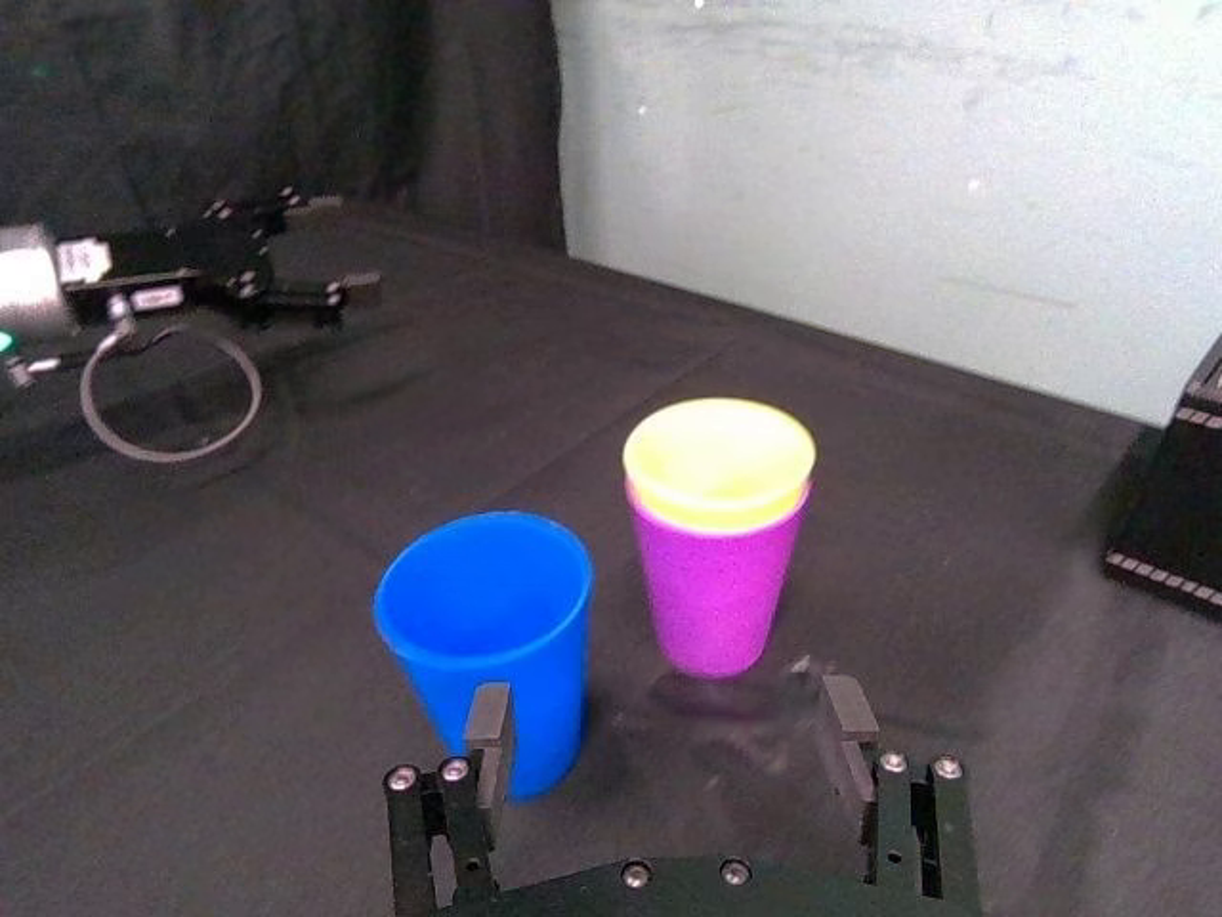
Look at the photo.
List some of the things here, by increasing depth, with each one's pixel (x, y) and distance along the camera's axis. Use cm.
- yellow plastic cup: [711, 465], 25.5 cm
- purple plastic cup: [713, 597], 25.7 cm
- blue plastic cup: [470, 602], 26.2 cm
- black box: [1169, 541], 30.1 cm

